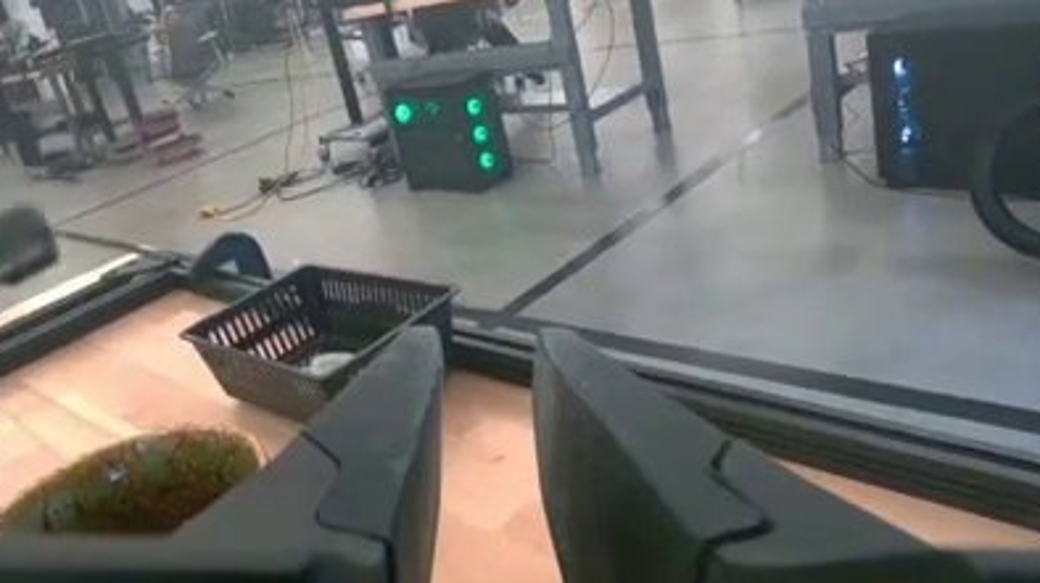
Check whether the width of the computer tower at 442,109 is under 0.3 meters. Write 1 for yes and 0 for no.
0
